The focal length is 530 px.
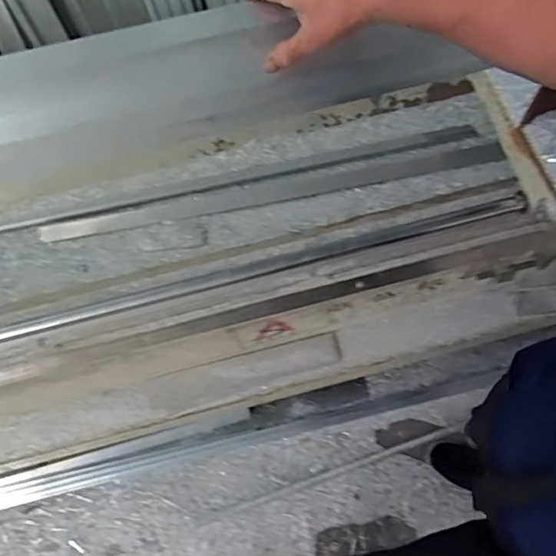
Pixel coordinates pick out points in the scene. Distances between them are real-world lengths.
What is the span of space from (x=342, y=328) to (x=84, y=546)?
838mm

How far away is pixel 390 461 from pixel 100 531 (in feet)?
2.473

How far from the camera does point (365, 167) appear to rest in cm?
116.1

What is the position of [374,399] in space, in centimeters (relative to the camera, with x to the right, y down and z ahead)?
(25.9, 32.7, 142.2)

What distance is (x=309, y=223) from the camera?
1098mm

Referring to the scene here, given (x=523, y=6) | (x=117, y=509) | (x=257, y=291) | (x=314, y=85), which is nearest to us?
(x=523, y=6)

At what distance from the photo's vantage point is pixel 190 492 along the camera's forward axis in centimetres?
134.6

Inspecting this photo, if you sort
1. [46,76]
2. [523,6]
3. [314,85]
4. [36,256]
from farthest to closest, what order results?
[36,256], [314,85], [46,76], [523,6]

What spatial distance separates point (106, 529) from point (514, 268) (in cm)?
114.1

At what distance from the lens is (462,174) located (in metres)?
1.142

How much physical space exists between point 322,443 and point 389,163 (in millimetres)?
733

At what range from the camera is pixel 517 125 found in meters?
0.928

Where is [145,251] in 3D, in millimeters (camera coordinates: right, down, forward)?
(-272, -54, 1088)

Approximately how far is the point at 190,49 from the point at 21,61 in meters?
0.173

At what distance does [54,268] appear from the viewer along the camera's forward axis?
1082 millimetres

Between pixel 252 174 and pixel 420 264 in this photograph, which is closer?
pixel 420 264

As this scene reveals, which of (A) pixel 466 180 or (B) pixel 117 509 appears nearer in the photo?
(A) pixel 466 180

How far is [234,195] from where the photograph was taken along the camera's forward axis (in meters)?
1.135

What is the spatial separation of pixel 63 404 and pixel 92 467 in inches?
11.36

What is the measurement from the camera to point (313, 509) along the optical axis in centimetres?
132.4

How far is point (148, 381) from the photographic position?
117.2 cm

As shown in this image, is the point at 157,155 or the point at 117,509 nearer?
the point at 157,155

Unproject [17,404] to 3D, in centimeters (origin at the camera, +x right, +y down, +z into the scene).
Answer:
(-57.1, 27.7, 115.8)
